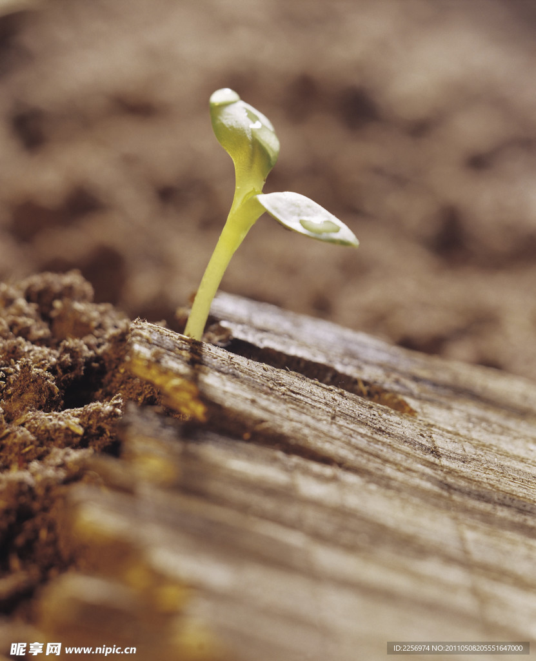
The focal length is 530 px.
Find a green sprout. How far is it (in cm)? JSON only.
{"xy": [251, 199], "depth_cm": 8.0}
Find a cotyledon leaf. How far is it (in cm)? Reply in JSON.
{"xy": [307, 217], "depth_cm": 7.2}
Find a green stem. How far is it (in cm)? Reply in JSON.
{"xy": [221, 262], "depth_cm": 8.6}
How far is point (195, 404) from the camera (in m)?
0.070
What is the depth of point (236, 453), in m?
0.066
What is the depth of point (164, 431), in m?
0.064
